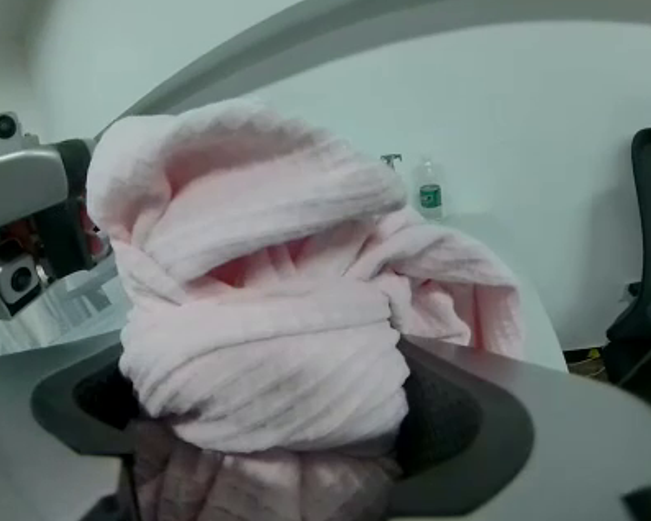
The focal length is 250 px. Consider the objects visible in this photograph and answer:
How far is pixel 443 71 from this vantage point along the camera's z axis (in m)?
0.573

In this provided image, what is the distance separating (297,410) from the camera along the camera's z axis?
0.199ft

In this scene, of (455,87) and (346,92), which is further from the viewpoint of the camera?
(346,92)

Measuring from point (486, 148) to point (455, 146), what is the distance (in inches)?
3.68

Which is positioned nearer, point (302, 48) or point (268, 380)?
point (268, 380)

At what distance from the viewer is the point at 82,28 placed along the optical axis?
0.578 m

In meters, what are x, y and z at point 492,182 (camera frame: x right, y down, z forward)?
(0.525, -0.218, 0.701)

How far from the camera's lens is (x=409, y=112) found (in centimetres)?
66.9

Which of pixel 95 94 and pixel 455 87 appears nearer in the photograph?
pixel 455 87

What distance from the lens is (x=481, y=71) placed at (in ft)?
1.769

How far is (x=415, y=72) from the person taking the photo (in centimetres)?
59.8

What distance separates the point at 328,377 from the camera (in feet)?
0.206

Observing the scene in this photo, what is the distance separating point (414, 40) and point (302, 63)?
1.177 ft

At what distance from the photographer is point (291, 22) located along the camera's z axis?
0.545 m

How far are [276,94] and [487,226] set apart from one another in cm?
81.3

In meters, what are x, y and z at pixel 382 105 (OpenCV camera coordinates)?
(0.195, -0.464, 0.680)

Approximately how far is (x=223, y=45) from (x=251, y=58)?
0.462 feet
